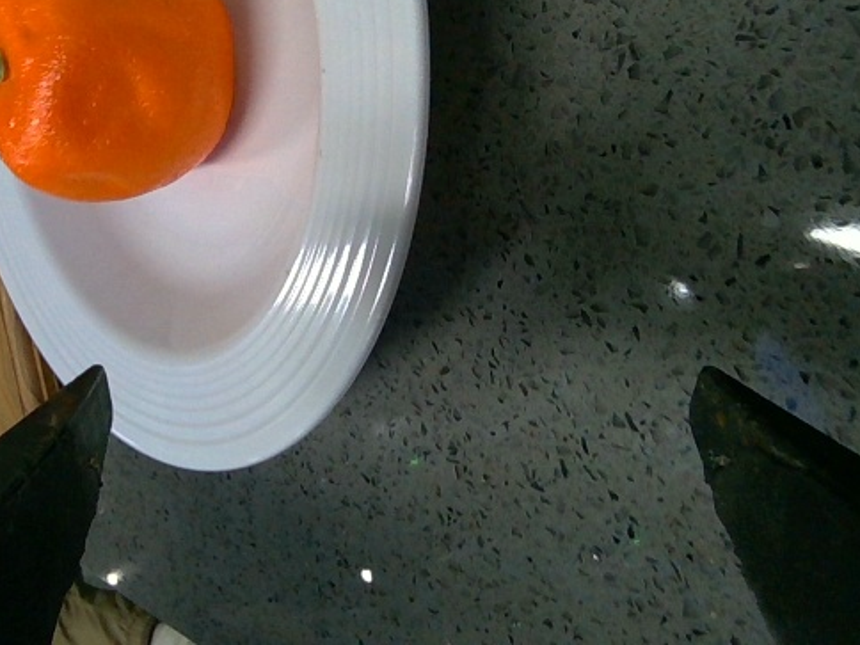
- In which direction and by how much should the end effector translate sideways to align with the plate at pixel column 230, row 294?
[A] left 0.036 m
[B] right 0.036 m
- [A] left 0.036 m
- How distant is the orange at pixel column 100, row 32 from the gripper fingertips?
[A] 0.104 m
[B] 0.061 m
[C] 0.036 m
[D] 0.021 m
- [A] 0.104 m
- how far do the fingers have to go forward to get to the plate at pixel column 230, row 294
[A] 0.044 m
[B] 0.087 m
[C] 0.173 m
[D] 0.342 m
- [B] 0.087 m
